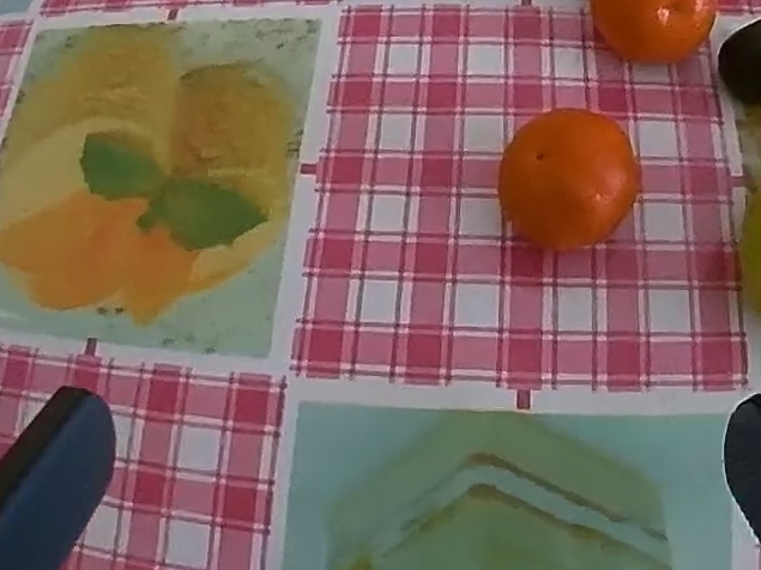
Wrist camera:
Before I pick it up, is the orange at (569, 174) wider than 60 mm? True or false?

false

